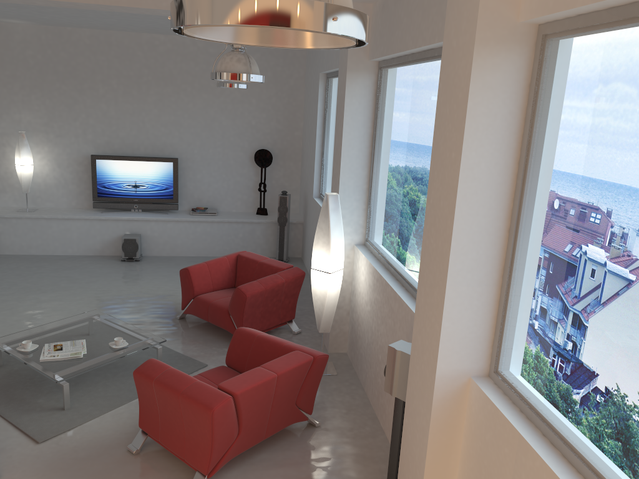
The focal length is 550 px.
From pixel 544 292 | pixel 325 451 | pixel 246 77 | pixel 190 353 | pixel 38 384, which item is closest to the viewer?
pixel 544 292

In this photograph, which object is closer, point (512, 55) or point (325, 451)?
point (512, 55)

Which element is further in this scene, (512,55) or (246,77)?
(246,77)

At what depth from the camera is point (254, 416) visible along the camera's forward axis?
3835mm

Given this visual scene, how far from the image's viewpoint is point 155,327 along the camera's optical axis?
630cm

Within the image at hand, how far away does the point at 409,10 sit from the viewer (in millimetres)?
4072

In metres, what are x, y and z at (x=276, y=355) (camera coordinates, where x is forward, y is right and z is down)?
(4.39, -0.34, 0.92)

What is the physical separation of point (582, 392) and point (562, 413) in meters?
0.18

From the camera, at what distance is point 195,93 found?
359 inches

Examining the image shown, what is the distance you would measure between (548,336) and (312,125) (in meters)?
6.43

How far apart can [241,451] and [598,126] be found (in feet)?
10.1

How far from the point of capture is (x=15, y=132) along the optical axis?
28.9 feet

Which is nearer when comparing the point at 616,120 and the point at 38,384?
the point at 616,120

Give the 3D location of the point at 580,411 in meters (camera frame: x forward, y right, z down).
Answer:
(2.28, 1.07, 0.71)

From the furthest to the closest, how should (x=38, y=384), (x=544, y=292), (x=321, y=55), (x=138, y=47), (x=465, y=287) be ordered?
(x=138, y=47) > (x=321, y=55) > (x=38, y=384) > (x=465, y=287) > (x=544, y=292)

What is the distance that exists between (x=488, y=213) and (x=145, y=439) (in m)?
3.00

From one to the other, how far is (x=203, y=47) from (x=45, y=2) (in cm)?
429

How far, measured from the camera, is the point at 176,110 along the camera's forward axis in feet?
30.0

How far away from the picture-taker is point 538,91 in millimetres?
2589

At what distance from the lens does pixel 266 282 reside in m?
5.95

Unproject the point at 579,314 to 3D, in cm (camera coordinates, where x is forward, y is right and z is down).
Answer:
(229, 108, 31)

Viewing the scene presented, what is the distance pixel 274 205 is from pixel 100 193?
9.47 ft

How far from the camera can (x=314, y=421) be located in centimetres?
452
